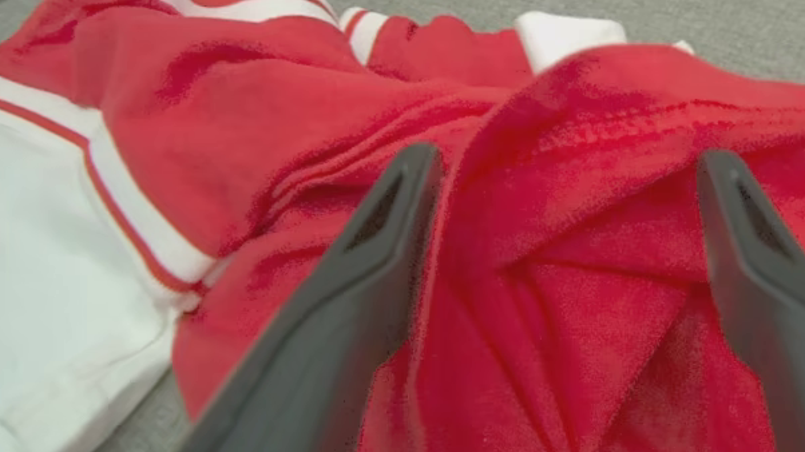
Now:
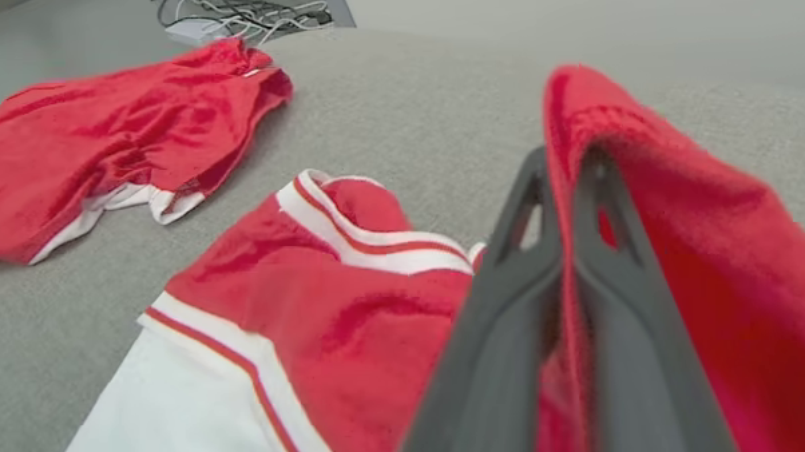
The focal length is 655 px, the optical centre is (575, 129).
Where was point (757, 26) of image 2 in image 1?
out of view
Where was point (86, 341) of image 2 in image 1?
out of view
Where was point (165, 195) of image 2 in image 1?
out of view
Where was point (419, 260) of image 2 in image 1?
[268, 6]
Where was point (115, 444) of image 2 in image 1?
out of view
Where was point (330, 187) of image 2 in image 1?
out of view
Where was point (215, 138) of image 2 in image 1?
out of view
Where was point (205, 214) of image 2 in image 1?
out of view
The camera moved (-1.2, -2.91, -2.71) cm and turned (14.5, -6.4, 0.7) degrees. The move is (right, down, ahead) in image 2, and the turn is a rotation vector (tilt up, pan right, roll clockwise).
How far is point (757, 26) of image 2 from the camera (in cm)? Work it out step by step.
In image 1: out of view, so can't triangulate
Depth by eye ≈ 64.6 cm
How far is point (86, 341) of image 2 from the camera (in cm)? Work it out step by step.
In image 1: out of view, so can't triangulate
Depth by eye ≈ 27.8 cm
